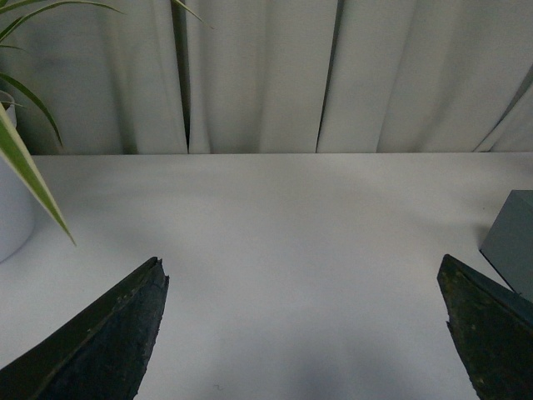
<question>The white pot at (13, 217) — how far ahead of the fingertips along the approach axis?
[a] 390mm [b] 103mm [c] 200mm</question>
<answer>c</answer>
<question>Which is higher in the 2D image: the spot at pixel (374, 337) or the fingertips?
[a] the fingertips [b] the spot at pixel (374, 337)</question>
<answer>a</answer>
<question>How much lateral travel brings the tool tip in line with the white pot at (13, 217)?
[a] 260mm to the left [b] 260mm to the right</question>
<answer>a</answer>
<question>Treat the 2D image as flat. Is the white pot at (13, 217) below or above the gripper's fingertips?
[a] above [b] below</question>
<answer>a</answer>
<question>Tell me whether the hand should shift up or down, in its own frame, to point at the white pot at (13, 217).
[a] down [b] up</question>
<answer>a</answer>
